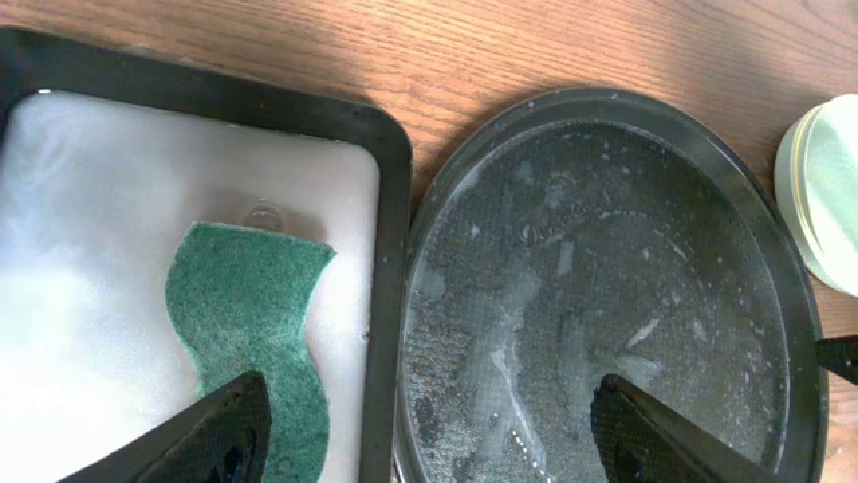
Q: What forward advance puts the fingertips level with the green sponge near (246, 270)? Roughly is fine. Tell me briefly.
A: 9 centimeters or so.
Q: The green sponge near (246, 270), relative to the gripper: left side or right side? Tell me briefly.
A: The green sponge near (246, 270)? left.
